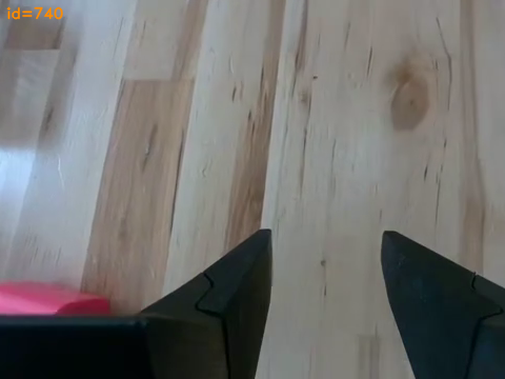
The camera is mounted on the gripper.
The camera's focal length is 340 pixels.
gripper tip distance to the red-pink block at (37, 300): 4.8 in
